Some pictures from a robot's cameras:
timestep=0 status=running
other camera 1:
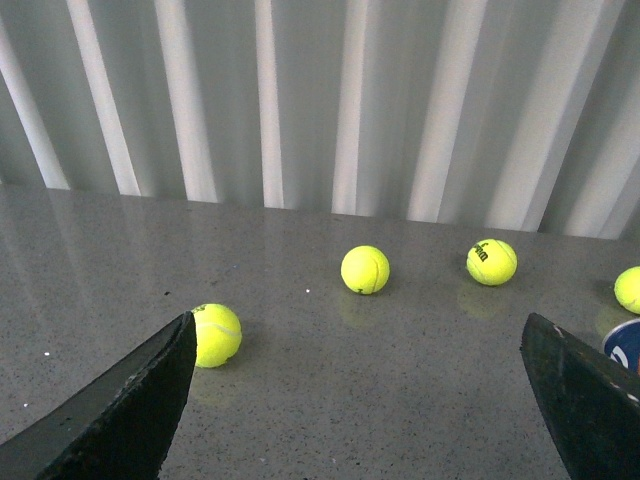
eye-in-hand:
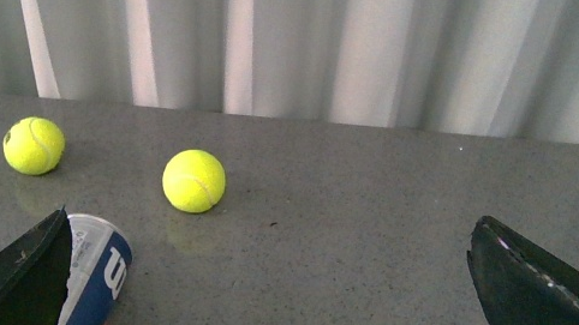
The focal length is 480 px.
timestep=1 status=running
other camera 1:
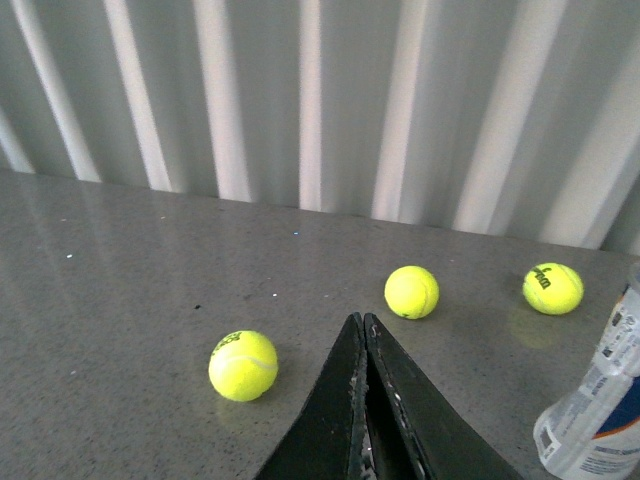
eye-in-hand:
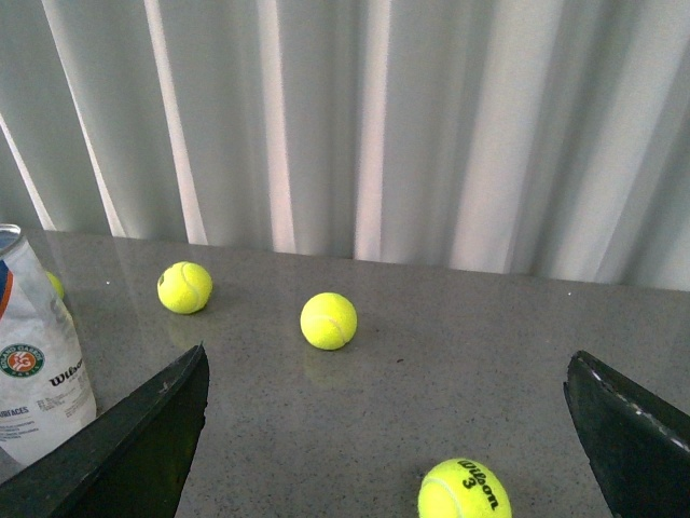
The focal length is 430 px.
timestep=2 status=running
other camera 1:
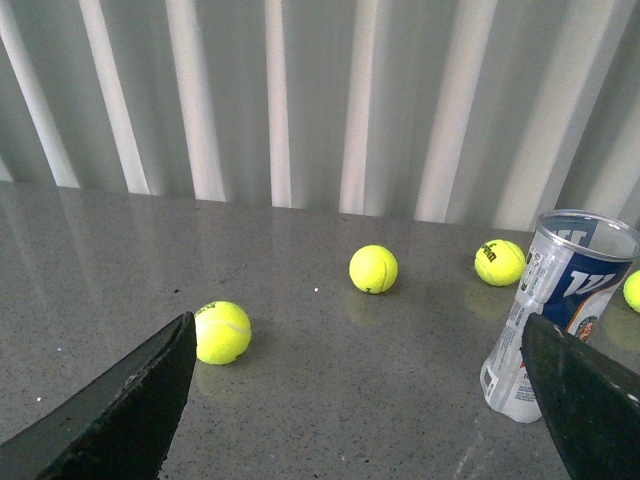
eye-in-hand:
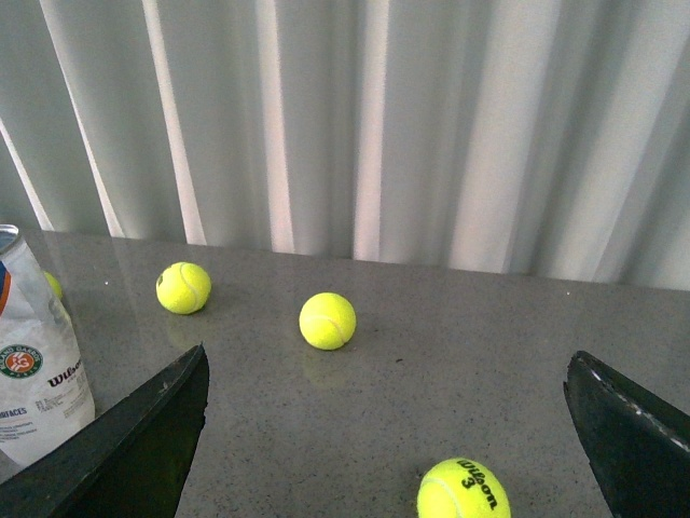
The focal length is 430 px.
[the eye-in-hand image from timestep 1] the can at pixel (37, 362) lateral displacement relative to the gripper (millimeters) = 234 to the left
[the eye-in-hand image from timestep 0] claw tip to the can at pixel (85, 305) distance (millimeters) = 283
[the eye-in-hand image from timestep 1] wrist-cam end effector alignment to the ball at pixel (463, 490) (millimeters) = 74 to the right, then 213 down
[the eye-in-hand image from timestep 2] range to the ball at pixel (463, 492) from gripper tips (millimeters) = 248
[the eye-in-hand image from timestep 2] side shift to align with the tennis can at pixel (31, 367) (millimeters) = 237 to the left
